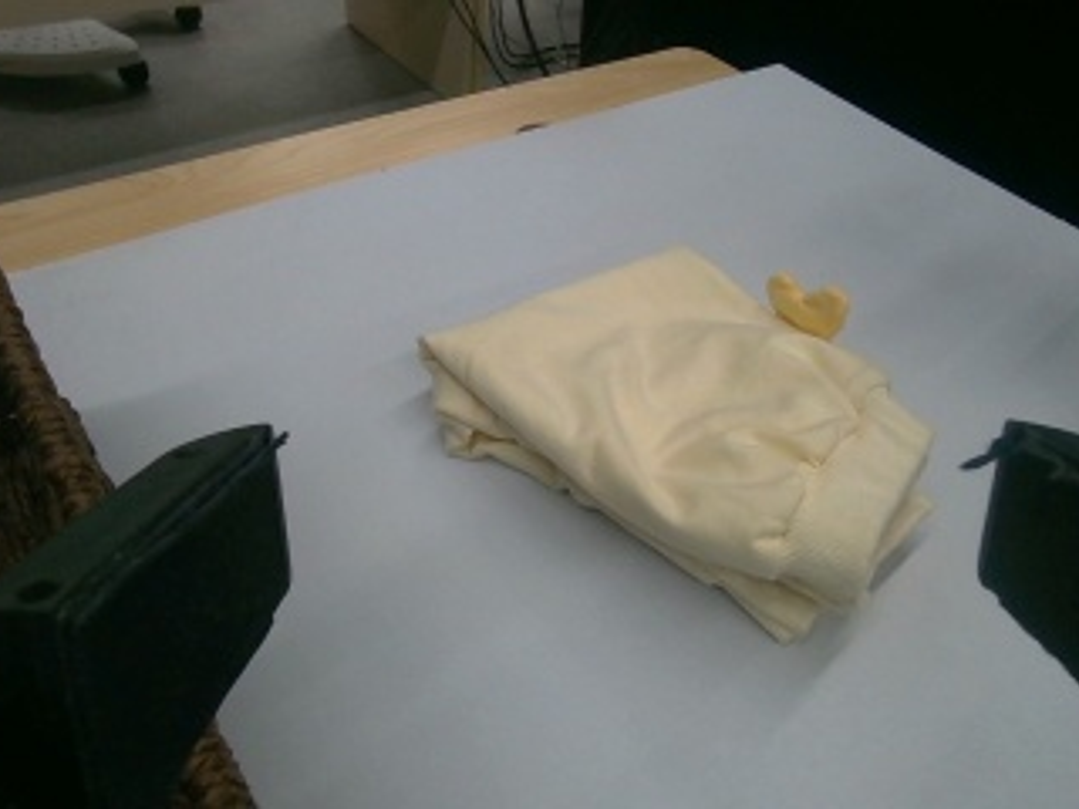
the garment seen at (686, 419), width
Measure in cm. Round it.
Roughly 19 centimetres.
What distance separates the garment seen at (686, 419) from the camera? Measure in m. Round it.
Around 0.30 metres.
